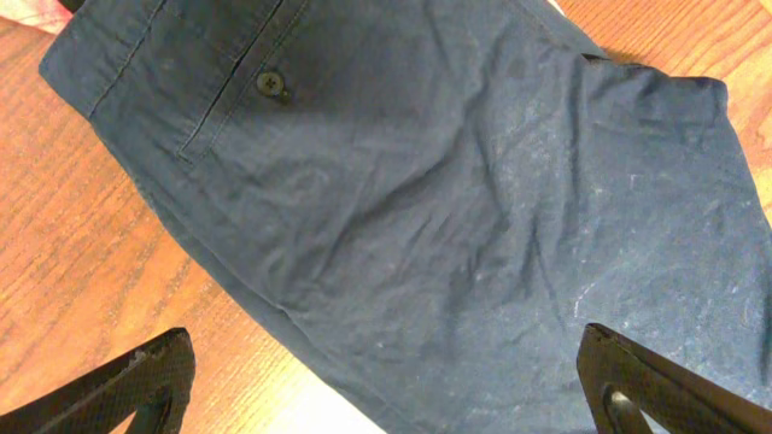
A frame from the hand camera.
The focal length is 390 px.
Along the horizontal axis, does the cloth located at <446, 188> sit right of the gripper? Yes
Hey, is the dark button off to the left of your fingertips? Yes
would the gripper's fingertips end up short of the dark button after going 10 inches forward? No
Moving the cloth located at <446, 188> toward the dark button: up or down, as seen in the picture? up
